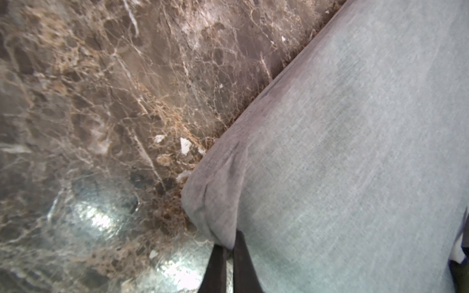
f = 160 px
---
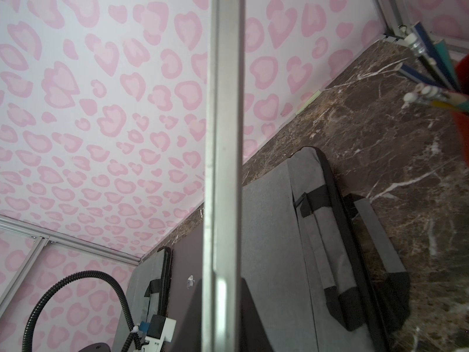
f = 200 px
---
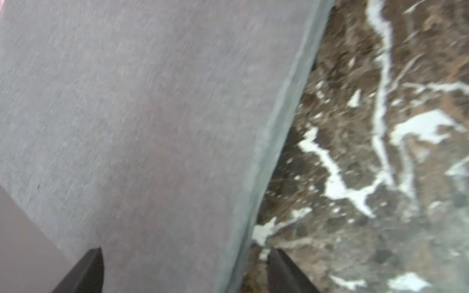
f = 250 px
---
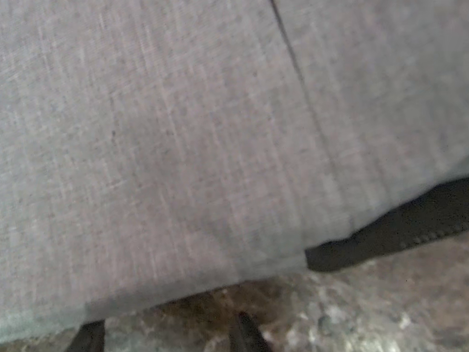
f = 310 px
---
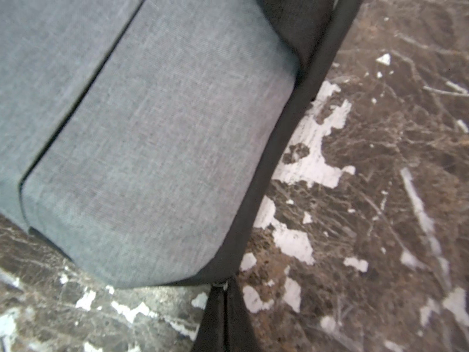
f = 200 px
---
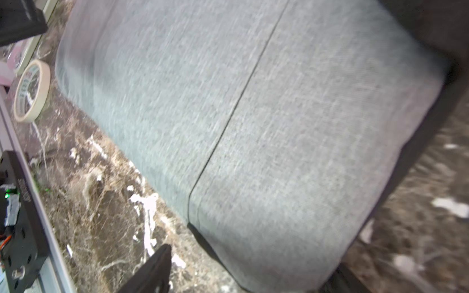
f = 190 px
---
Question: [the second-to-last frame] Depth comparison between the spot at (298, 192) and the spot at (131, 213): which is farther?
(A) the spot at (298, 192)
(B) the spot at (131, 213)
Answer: A

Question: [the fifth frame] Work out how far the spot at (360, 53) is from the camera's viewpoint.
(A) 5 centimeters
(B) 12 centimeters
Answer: B

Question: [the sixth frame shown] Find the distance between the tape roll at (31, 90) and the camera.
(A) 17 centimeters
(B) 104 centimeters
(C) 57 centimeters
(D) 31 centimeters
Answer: D

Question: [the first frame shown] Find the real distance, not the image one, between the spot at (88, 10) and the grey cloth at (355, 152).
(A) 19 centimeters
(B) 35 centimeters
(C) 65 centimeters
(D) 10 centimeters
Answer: A

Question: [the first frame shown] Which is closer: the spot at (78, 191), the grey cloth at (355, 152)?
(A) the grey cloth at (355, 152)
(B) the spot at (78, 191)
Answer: B

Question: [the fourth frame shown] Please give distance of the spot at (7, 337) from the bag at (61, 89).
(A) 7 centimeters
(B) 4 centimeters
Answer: A

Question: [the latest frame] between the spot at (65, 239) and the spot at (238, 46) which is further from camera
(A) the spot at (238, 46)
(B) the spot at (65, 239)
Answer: B

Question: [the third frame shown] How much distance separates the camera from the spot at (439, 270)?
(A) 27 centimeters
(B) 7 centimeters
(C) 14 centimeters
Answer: C

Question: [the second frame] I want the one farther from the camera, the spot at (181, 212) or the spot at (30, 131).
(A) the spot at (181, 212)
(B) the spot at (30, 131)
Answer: A

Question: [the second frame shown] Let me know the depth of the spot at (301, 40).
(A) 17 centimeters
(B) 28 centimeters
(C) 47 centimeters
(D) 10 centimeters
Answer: C

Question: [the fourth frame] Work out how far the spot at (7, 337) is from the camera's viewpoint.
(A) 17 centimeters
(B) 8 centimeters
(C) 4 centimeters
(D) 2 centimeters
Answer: B

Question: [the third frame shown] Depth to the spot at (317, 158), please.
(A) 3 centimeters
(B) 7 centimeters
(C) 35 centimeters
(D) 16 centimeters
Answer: D

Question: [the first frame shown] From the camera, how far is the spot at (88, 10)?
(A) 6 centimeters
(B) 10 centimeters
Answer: B

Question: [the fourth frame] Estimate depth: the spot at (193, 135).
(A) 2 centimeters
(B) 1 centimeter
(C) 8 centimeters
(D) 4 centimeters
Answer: C

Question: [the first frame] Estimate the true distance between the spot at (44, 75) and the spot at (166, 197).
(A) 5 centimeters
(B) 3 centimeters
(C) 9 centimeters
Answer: C

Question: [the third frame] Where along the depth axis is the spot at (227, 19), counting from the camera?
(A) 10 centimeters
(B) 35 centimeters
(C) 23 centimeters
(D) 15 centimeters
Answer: D

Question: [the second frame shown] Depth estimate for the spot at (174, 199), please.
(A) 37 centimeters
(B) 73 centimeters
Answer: B

